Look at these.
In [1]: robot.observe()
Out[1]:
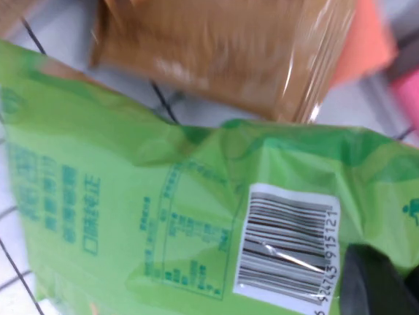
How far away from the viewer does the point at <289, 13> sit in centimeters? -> 19.3 centimetres
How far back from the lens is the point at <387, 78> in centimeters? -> 22.9 centimetres
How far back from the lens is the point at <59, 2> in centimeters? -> 25.7 centimetres
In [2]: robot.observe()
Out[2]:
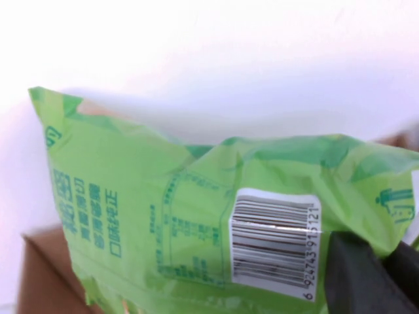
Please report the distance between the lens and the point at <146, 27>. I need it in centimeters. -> 23.0 centimetres
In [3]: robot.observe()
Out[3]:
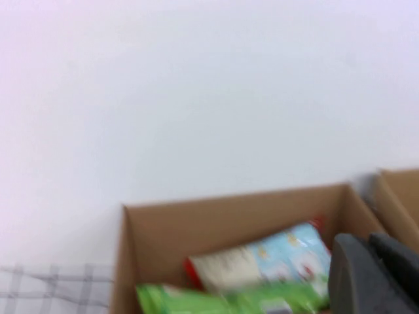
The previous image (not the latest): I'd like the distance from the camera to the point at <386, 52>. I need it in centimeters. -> 27.8 centimetres
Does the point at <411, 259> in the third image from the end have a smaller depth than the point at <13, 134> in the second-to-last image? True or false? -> true
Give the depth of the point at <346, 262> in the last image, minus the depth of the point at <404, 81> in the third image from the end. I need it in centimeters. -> -12.6 centimetres
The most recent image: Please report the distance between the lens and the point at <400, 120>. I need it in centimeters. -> 50.4 centimetres
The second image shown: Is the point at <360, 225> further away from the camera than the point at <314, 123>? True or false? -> false
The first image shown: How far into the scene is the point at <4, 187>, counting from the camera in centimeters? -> 29.4 centimetres
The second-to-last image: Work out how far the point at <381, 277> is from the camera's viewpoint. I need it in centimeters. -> 8.5 centimetres
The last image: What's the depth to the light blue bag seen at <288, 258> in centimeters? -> 48.9 centimetres
